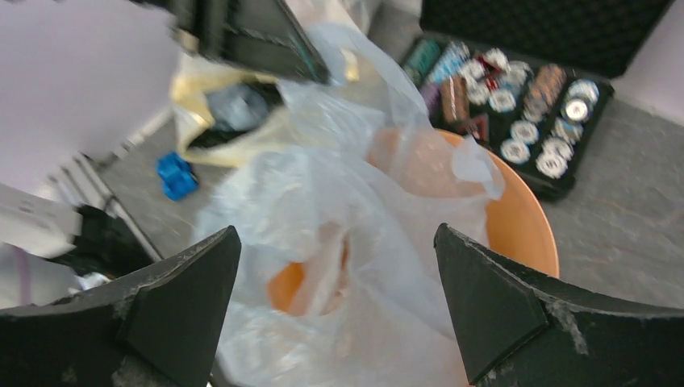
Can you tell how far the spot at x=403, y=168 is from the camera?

Roughly 0.274m.

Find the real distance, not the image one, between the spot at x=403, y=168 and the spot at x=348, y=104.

Somewhere around 0.066m.

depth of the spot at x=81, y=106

The depth is 0.697m.

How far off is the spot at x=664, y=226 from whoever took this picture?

It's 0.474m away.

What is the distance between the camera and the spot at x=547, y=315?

It's 0.070m away.

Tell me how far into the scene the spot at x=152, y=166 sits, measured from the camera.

About 0.699m.

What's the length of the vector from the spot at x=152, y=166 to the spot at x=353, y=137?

Just about 0.598m.

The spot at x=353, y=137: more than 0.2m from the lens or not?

Yes

